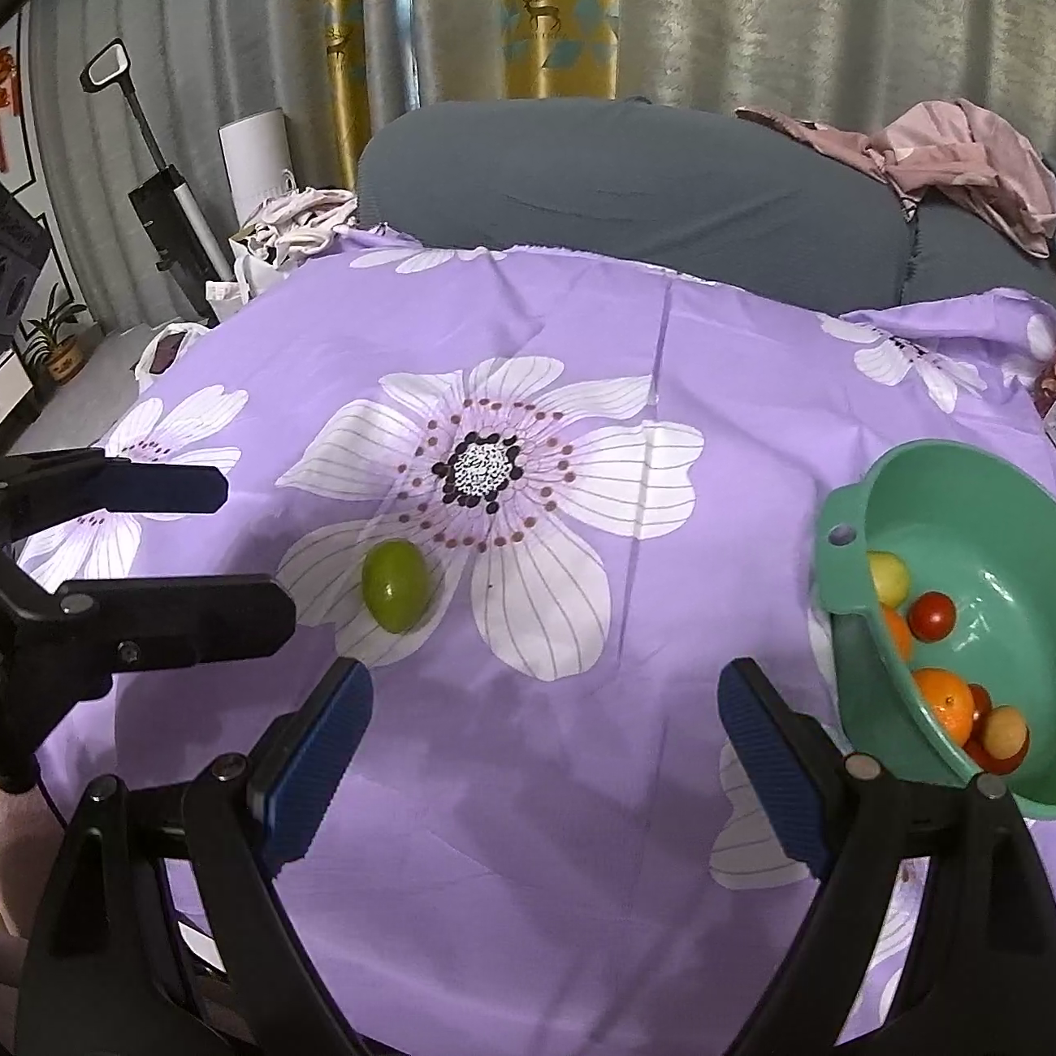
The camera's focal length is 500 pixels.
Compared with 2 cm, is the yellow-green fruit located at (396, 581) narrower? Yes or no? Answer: No
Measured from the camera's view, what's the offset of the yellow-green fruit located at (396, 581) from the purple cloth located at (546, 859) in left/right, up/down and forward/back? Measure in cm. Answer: 6.7 to the left / 9.8 up / 6.0 forward
